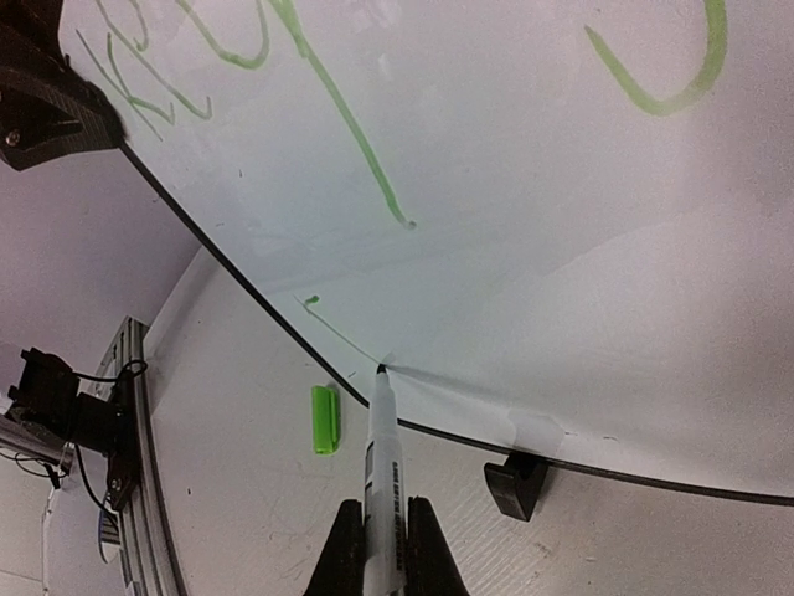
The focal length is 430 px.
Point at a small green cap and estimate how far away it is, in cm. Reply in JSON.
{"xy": [324, 396], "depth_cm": 24.7}
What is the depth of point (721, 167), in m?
0.04
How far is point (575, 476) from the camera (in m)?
0.15
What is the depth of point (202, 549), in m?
0.27
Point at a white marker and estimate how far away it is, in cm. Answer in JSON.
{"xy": [385, 508], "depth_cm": 9.1}
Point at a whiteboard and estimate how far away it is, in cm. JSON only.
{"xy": [525, 204], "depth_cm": 6.0}
